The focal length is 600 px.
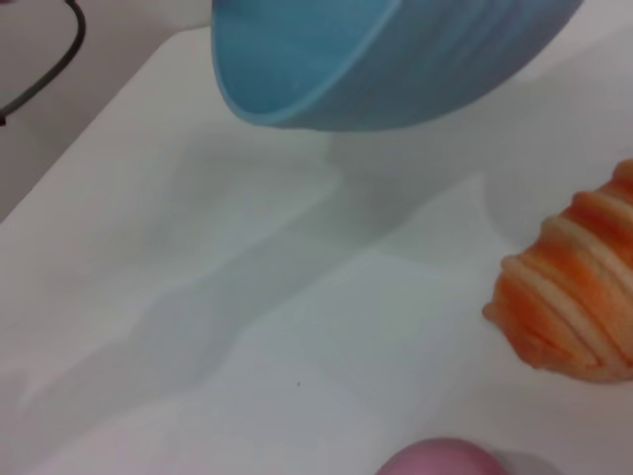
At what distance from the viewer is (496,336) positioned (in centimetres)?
24.9

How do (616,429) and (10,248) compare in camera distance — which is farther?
(10,248)

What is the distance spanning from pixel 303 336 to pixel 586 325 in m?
0.148

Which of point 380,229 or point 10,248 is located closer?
point 380,229

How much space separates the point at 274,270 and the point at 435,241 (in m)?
0.103

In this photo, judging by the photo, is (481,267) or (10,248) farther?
(10,248)

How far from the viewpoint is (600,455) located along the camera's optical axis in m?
0.202

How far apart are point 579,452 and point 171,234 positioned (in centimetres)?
32.3

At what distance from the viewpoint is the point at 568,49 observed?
33.1 cm

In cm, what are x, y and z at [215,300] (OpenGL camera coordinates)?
(-6.6, -3.8, -36.8)

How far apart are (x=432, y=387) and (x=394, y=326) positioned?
0.127 ft

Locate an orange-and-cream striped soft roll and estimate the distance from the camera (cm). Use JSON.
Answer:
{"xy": [580, 297], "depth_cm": 20.3}

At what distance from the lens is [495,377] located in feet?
0.783

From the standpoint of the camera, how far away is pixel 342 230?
0.342 metres

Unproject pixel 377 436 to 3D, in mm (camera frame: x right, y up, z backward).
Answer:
(23, -82, -251)

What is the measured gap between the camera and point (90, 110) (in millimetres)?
857

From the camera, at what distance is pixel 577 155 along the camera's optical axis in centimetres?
28.3

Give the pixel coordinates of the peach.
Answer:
[440,461]

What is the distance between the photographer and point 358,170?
1.209 feet
